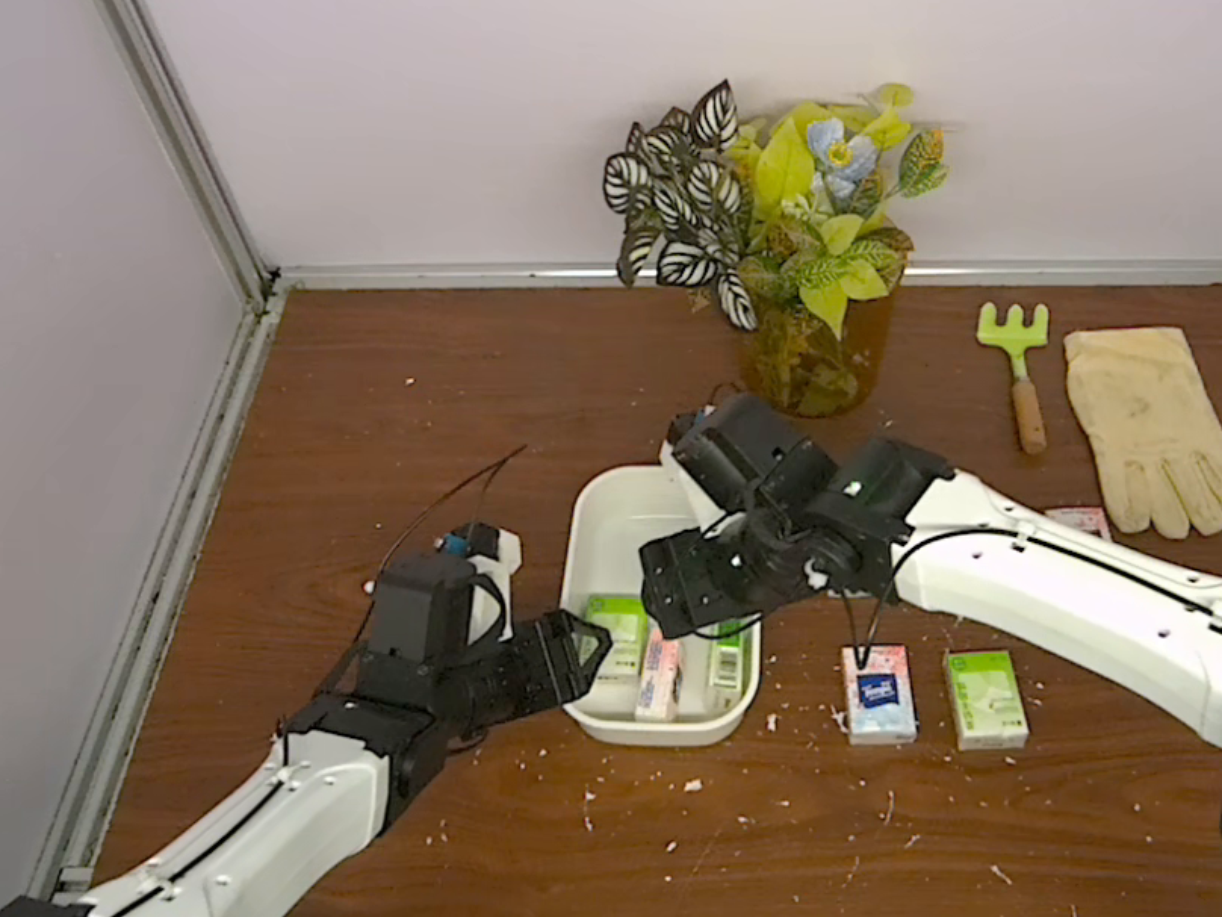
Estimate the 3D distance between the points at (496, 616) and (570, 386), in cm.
42.3
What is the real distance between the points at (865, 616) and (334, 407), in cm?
58.3
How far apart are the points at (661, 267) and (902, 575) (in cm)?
44.7
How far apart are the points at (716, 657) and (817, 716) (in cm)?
10.4
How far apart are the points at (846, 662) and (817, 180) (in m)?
0.42
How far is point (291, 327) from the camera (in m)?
1.22
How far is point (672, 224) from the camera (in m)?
0.93
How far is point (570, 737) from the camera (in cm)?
90.2
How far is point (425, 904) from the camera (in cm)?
83.1
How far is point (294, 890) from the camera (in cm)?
54.3
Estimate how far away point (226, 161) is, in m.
1.16
